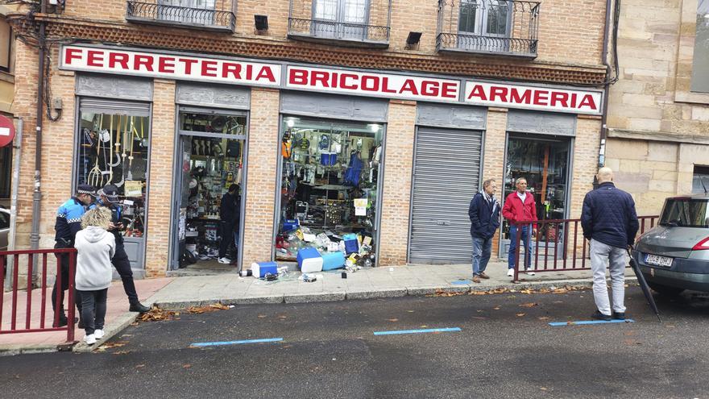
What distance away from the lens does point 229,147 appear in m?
11.0

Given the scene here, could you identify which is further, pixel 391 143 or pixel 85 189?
pixel 391 143

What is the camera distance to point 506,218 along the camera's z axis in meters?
10.3

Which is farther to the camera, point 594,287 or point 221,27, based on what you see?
point 221,27

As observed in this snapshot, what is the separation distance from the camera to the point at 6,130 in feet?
21.9

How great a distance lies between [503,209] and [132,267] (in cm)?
762

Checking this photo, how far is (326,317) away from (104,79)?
7.00m

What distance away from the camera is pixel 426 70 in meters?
10.5

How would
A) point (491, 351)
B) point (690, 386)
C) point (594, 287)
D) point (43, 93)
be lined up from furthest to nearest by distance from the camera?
point (43, 93)
point (594, 287)
point (491, 351)
point (690, 386)

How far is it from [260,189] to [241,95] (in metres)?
2.02

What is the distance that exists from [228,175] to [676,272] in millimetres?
8834

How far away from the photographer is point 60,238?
6859 millimetres

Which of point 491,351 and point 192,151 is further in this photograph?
point 192,151

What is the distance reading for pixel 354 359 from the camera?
512 centimetres

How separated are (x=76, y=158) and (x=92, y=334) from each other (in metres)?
5.56

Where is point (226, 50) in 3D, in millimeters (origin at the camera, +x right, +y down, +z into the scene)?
(-2663, -3108, 10117)

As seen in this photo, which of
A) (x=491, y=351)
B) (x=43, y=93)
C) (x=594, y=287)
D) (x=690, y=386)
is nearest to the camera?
(x=690, y=386)

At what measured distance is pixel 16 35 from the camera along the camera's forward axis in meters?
9.65

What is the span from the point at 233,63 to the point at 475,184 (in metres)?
5.86

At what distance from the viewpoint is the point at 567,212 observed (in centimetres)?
1104

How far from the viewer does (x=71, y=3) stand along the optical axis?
9891 millimetres

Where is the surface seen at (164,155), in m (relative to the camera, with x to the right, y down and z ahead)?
(-3.96, -0.93, 10.13)

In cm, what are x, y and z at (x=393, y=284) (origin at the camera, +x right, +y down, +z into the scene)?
(72, 155, 891)
